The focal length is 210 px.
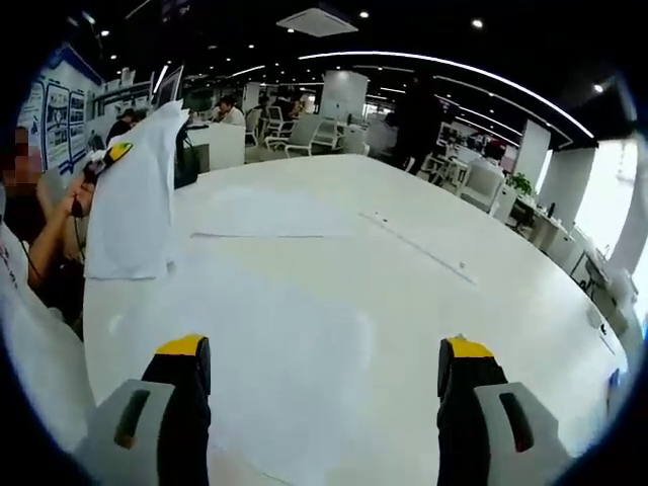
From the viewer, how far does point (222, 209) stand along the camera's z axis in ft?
1.327

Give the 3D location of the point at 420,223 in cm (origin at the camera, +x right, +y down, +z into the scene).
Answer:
(23.8, -5.5, 48.7)

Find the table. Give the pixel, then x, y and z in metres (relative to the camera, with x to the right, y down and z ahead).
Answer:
(487, 304), at (0.287, 0.104, 0.284)

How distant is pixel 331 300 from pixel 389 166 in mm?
876

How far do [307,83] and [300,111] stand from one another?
1.484 metres

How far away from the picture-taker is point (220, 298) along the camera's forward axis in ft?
0.769

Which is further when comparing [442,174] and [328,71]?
[328,71]

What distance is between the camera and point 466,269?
0.356 meters

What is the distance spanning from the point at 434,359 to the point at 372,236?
25.4 centimetres

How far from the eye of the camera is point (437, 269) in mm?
345

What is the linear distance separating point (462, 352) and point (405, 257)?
29.5cm

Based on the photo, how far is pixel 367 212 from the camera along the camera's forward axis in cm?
48.3

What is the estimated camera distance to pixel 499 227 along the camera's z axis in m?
0.610

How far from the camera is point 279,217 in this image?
40.6 cm

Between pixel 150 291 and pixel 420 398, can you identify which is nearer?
pixel 420 398

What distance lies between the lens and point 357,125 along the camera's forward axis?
3.612 metres

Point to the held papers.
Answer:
[132, 208]

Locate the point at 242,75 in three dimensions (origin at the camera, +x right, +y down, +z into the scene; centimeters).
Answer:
(-202.1, -420.7, 371.9)

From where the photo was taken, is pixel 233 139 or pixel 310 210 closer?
pixel 310 210
